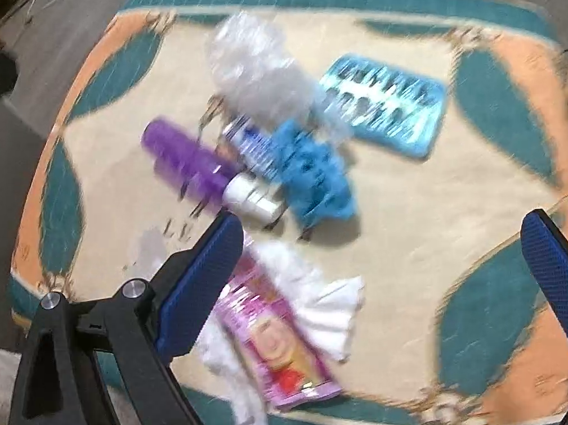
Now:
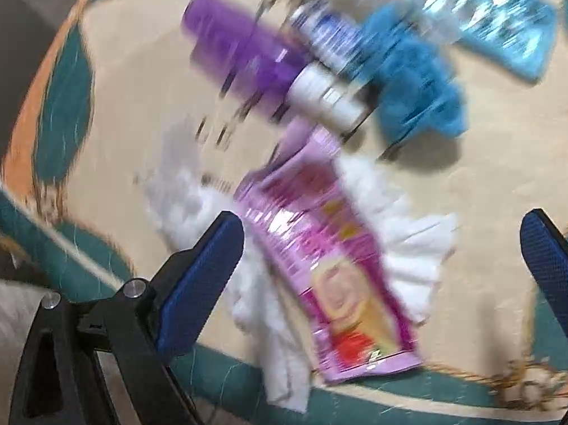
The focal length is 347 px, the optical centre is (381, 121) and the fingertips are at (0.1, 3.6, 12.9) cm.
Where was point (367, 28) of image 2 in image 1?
[274, 141]
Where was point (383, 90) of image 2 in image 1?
[289, 190]
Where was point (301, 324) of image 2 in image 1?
[250, 365]
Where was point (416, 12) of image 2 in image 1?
[316, 117]
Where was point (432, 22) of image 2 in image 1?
[331, 123]
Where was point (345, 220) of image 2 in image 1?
[267, 289]
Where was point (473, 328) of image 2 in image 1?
[386, 363]
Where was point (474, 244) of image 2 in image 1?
[378, 298]
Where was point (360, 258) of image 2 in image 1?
[283, 315]
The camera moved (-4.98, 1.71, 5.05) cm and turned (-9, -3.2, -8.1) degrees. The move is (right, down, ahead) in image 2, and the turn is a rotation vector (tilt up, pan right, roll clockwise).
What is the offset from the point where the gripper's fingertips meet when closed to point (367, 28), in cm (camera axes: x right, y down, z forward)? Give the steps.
In image 1: (274, 141)
Lens distortion: small
With the camera's turn undone = (274, 141) rotated by (9, 3.2, 8.1) degrees = (296, 73)
Shift in x = 296 - 367 = -71 px
Pixels from centre = 296 - 381 = -85 px
Depth = (focal length * move right - pixels from centre * move ahead) / shift = (347 * (-4.98) - (-85) * 5.05) / (-71) = (-1728.06 - (-429.25)) / (-71) = -1298.81 / (-71) = 18.3 cm
Right of the camera ~ -0.8 cm
Down from the camera ~ -5.1 cm
From the fingertips = (right, down, depth) - fingertips = (-0.8, -5.1, 18.3) - (0.1, 3.6, 12.9) = (-0.9, -8.7, 5.4) cm
Between the fingers? no
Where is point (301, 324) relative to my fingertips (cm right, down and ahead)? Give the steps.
In image 1: (250, 365)
Lens distortion: too large to triangulate
Depth ~ 13.8 cm
Right of the camera ~ -3.7 cm
Down from the camera ~ 9.4 cm
From the fingertips = (right, down, depth) - fingertips = (-3.7, 9.4, 13.8) - (0.1, 3.6, 12.9) = (-3.8, 5.8, 0.9) cm
Between the fingers? no
